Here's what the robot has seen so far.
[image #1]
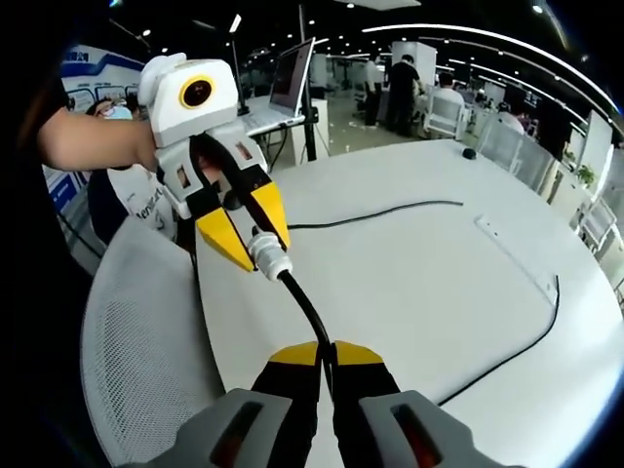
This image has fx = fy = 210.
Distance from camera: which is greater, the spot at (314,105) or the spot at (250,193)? It would be the spot at (314,105).
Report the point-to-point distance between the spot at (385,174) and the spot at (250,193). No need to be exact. Somewhere around 477 millimeters.
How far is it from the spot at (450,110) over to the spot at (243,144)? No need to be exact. I get 2692 millimeters.
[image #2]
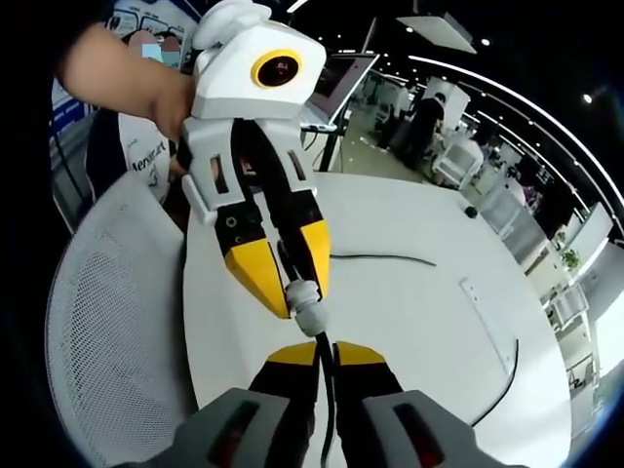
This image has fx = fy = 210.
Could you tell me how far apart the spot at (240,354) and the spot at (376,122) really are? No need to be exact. Looks like 4523 millimeters.
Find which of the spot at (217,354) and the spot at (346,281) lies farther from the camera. Looks like the spot at (346,281).
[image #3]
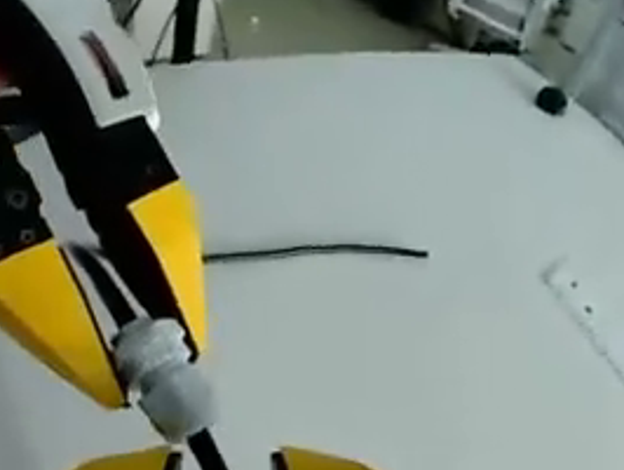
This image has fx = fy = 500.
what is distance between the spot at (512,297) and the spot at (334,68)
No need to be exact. They're about 406 millimeters apart.
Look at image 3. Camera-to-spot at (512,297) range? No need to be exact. 449 millimeters or so.
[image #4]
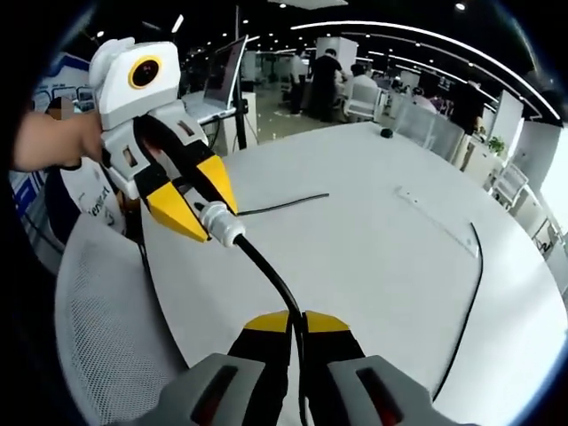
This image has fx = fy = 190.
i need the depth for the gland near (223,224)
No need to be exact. Estimated at 105 millimeters.
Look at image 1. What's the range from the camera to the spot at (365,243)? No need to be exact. It's roughly 356 millimeters from the lens.
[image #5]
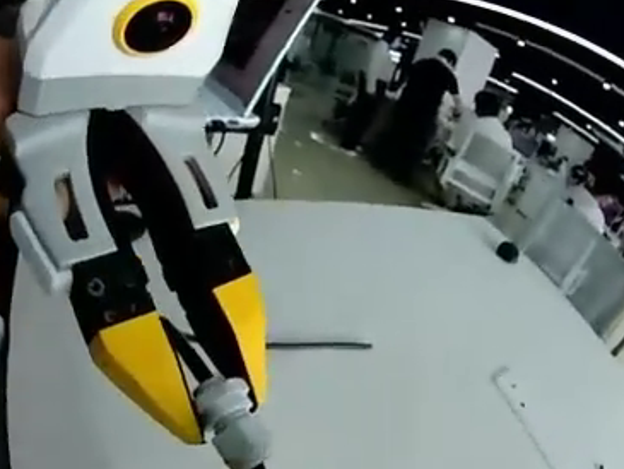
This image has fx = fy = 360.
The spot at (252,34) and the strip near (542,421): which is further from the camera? The spot at (252,34) lies farther out.
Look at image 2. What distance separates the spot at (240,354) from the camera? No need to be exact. Estimated at 221 millimeters.
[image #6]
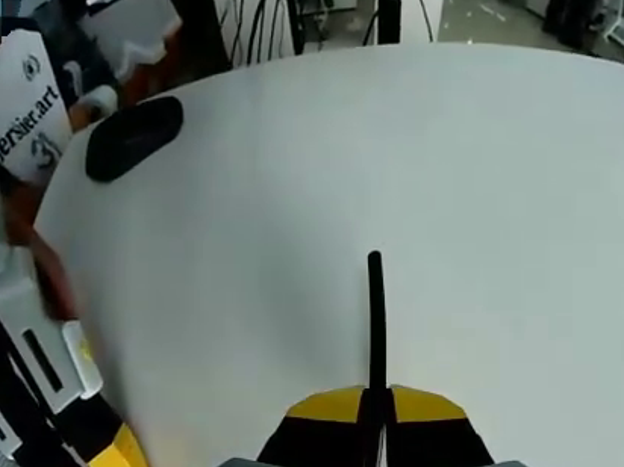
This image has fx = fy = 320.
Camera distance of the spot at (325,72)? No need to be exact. 275 millimeters or so.
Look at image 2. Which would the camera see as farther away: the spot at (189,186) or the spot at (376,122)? The farther one is the spot at (376,122).
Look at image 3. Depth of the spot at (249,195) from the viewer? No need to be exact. The depth is 438 millimeters.
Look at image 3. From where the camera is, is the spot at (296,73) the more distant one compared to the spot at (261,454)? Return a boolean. True
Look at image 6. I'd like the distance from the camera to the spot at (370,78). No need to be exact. The camera is 263 millimeters from the spot at (370,78).
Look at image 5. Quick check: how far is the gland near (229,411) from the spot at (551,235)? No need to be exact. Straight line: 1218 millimeters.
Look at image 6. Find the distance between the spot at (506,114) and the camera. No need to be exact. Approximately 218 millimeters.
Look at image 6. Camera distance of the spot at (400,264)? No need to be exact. About 159 millimeters.
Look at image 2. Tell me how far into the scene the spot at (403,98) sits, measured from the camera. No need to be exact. The depth is 2931 millimeters.
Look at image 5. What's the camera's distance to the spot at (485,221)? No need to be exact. 1045 millimeters or so.
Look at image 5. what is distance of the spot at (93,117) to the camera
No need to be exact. The depth is 117 millimeters.
